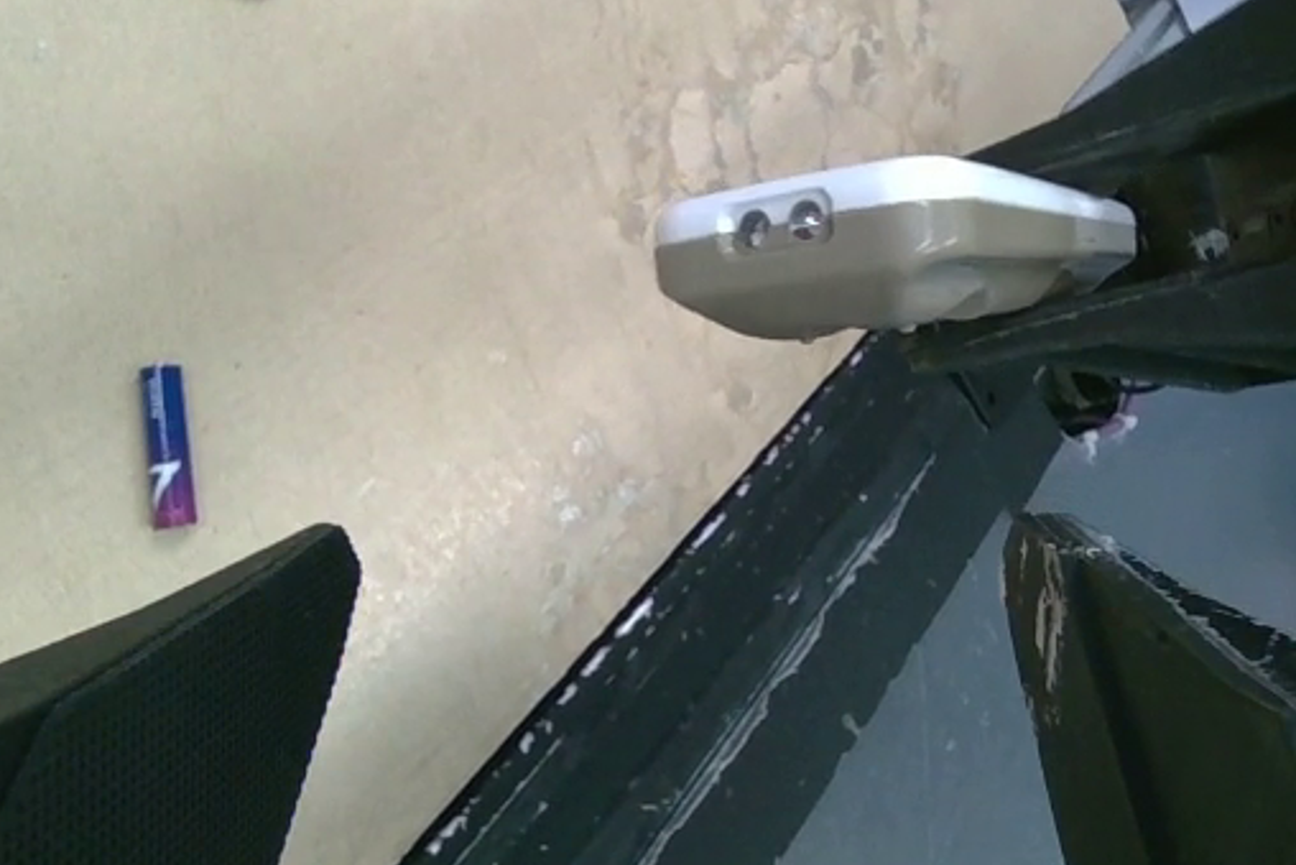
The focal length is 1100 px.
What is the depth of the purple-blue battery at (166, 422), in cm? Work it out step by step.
Actual size ≈ 4.2 cm
Endpoints: (161, 365), (175, 525)
Size in pixels = sqrt((175 - 161)^2 + (525 - 365)^2) = 161 px
Distance = focal length * actual size / size in pixels = 1100 * 4.2 / 161 = 28.7 cm
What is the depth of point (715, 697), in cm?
40.1
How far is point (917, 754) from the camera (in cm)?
46.4
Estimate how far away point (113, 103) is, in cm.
29.7
